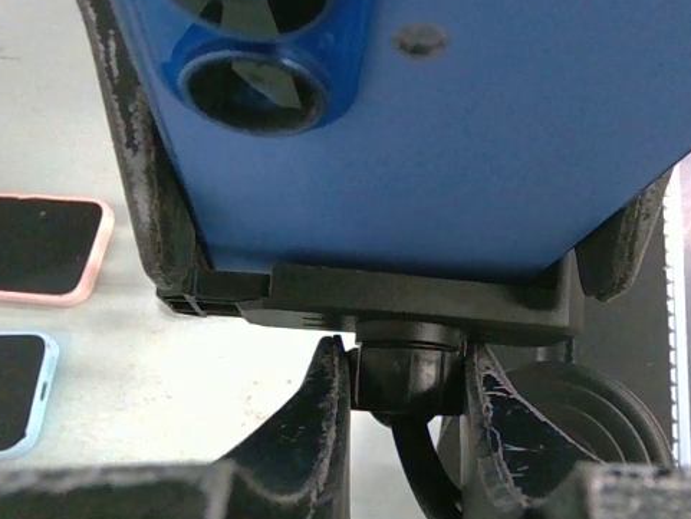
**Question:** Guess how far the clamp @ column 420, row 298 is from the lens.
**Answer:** 121 millimetres

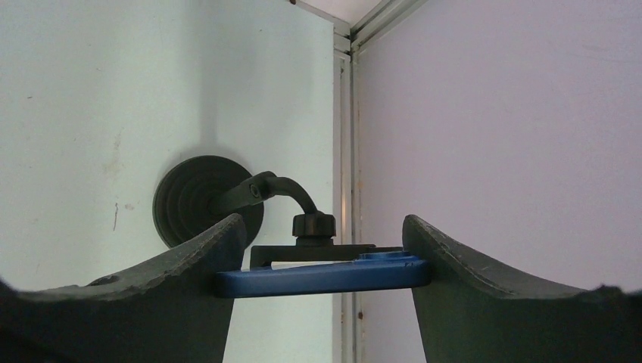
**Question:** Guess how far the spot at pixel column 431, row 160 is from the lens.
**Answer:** 411 millimetres

